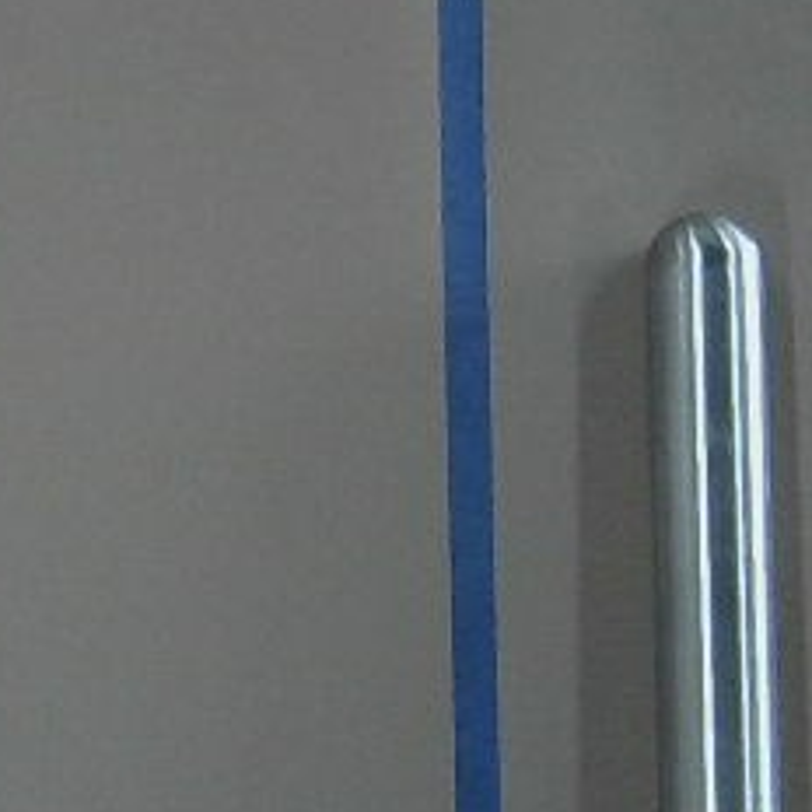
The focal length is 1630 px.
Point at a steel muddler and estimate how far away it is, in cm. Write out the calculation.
Location: (708, 677)
Edge pixels: (660, 673), (779, 671)
Span in pixels = √((779 - 660)² + (673 - 671)²) = 119 px
Physical span ≈ 2.5 cm
Depth = focal length · physical span / span in pixels = 1630 · 2.5 / 119 = 34.2 cm
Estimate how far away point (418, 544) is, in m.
0.360
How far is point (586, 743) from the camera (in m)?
0.359
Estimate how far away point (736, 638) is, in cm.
34.6
